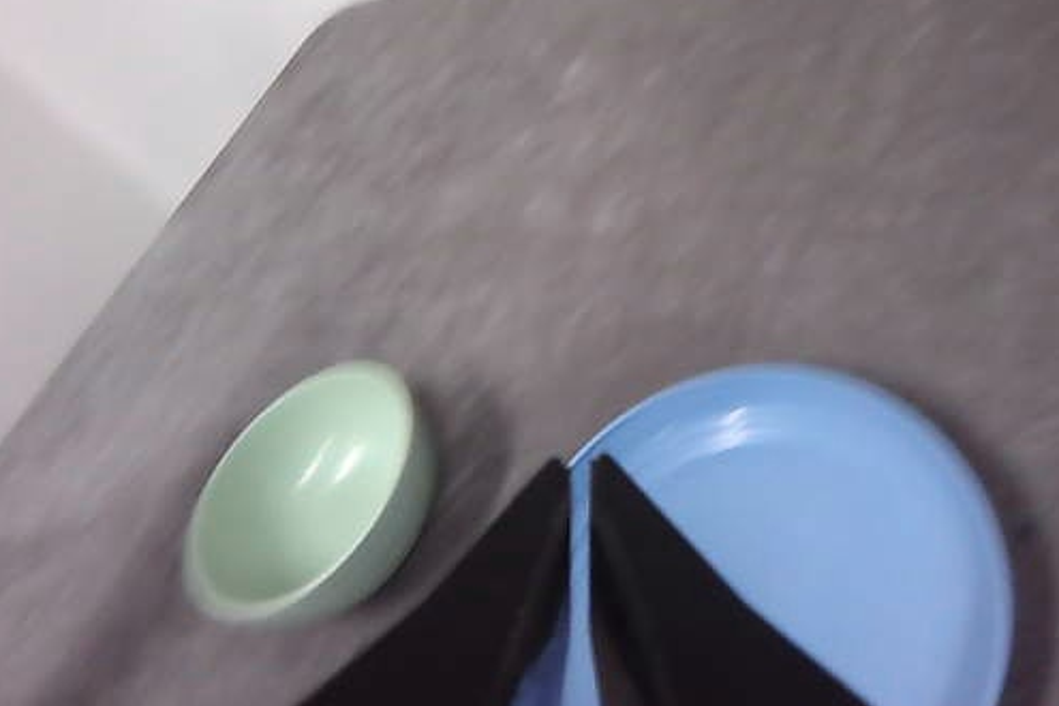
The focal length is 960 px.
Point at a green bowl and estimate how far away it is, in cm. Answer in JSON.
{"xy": [315, 488], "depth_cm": 53.9}
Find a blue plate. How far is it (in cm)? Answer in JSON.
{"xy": [816, 561], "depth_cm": 37.3}
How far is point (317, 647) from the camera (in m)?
0.477
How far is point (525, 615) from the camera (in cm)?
8.4
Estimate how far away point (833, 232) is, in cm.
47.6
